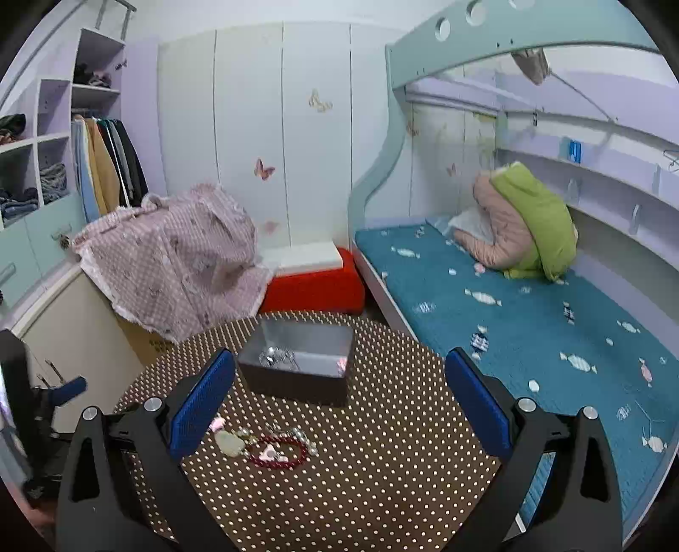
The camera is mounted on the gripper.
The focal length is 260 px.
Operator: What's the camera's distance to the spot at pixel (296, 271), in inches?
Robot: ~54.5 inches
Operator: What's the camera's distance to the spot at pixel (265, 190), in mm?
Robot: ~1445 millimetres
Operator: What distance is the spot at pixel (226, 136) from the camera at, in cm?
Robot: ~123.6 centimetres
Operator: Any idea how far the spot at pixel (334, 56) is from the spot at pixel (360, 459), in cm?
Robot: ~171.7 centimetres
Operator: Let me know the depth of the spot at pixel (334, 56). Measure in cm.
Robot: ~111.8 centimetres
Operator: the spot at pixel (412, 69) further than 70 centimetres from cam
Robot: Yes
